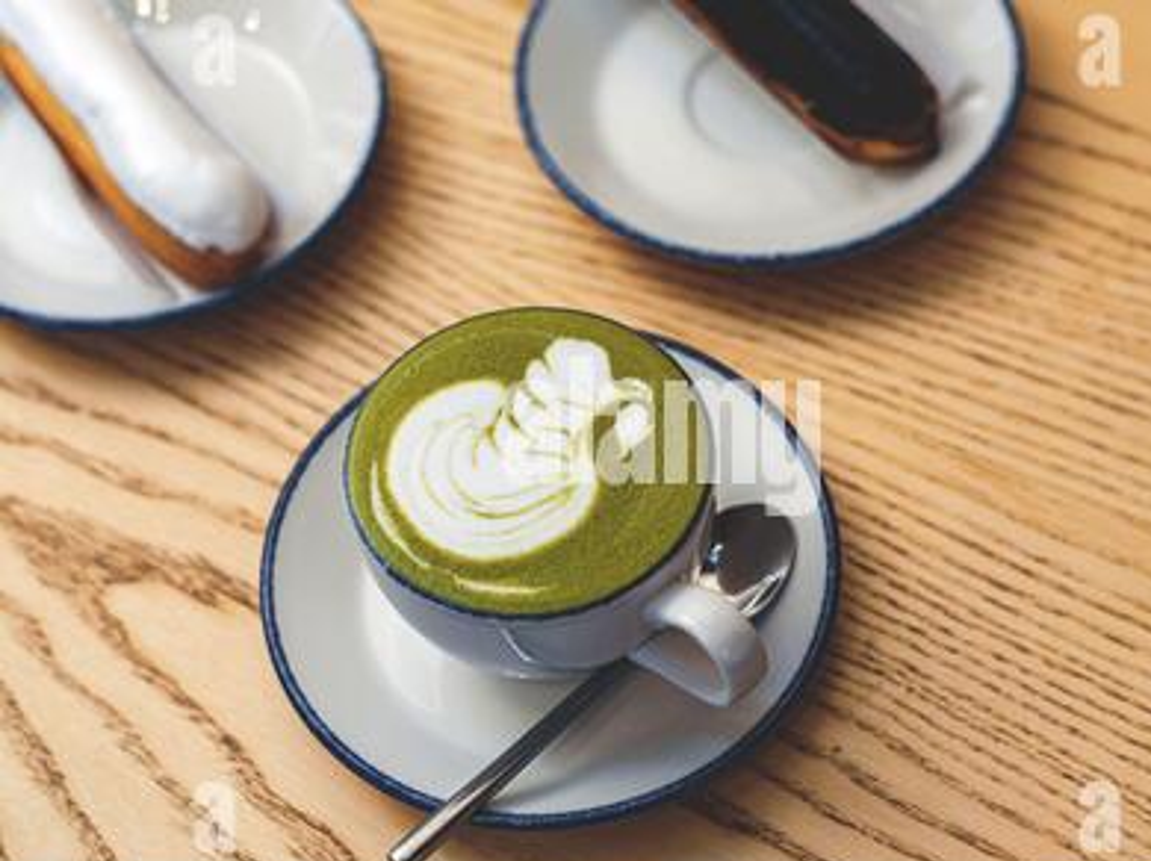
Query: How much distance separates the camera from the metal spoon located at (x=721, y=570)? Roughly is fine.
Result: ~65 centimetres
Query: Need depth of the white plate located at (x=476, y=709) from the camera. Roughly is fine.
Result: ~64 centimetres
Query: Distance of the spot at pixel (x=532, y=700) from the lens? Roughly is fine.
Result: ~64 centimetres
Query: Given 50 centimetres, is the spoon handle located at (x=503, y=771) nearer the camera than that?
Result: nope
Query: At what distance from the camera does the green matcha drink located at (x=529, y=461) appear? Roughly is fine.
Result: ~61 centimetres
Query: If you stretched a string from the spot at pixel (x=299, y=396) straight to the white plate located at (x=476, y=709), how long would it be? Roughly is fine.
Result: ~12 centimetres
